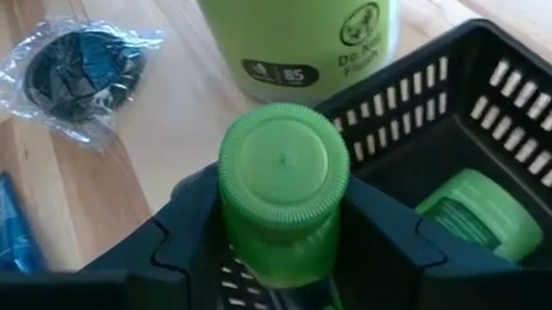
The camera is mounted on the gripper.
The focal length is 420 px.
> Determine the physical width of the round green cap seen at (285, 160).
~24mm
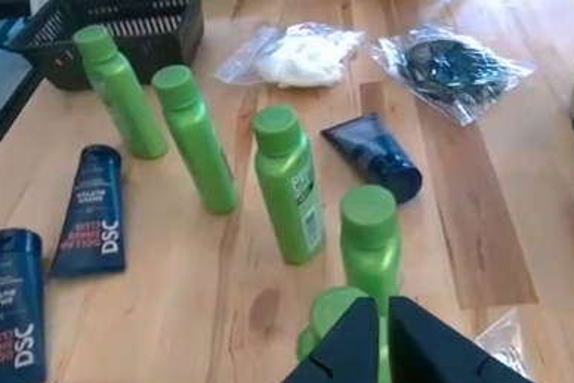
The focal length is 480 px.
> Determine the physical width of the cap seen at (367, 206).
~21mm
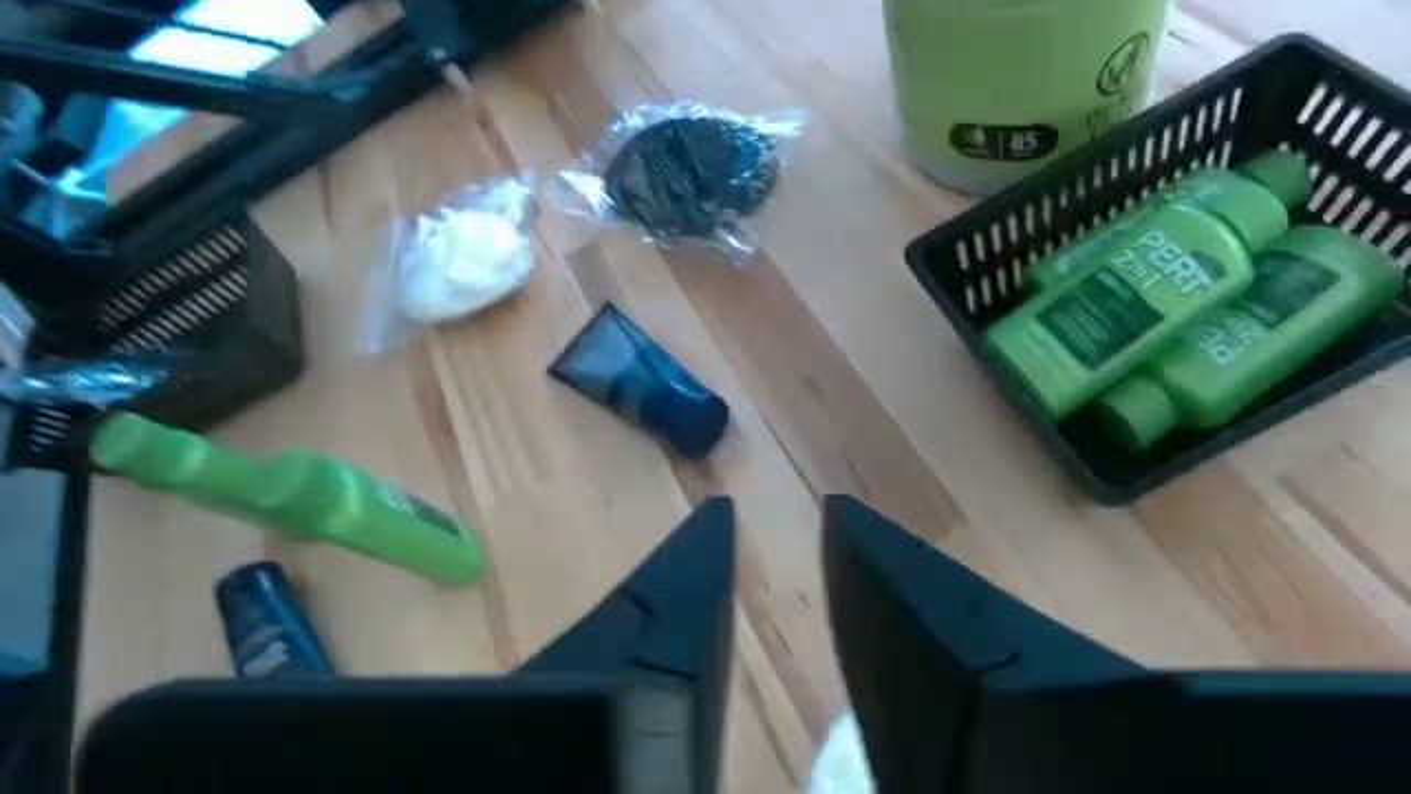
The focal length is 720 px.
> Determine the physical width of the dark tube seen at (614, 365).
~32mm
